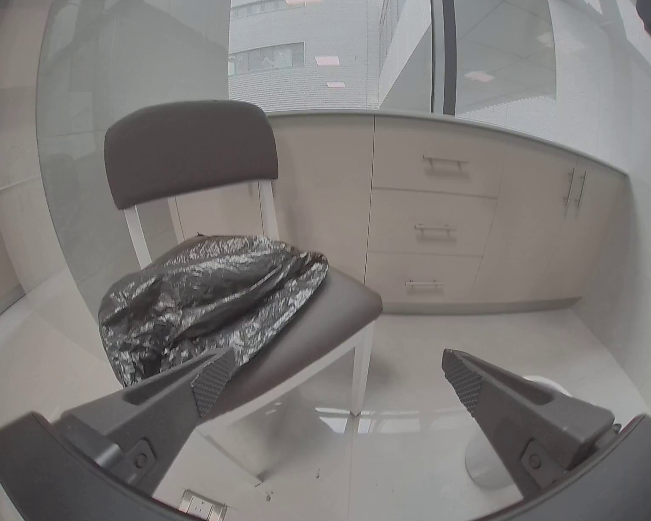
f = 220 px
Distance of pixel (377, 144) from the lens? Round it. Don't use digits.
sixty centimetres
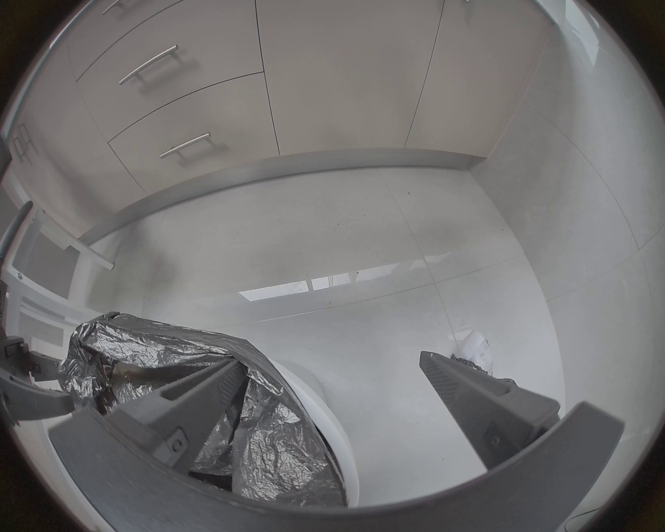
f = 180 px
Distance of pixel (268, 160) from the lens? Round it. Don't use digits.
forty-eight centimetres
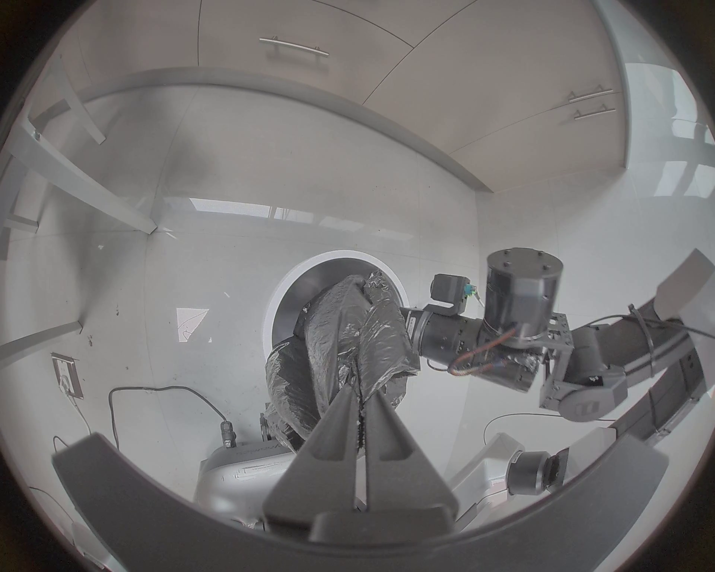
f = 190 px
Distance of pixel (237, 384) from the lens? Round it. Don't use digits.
thirty-nine centimetres
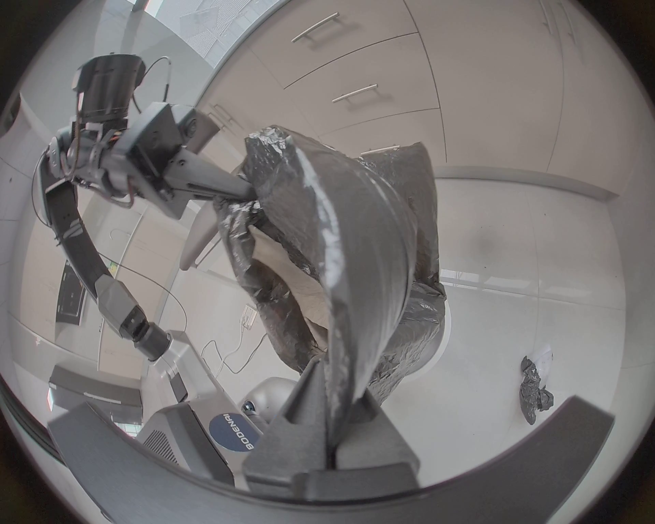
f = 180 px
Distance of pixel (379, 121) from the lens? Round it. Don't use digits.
forty-eight centimetres
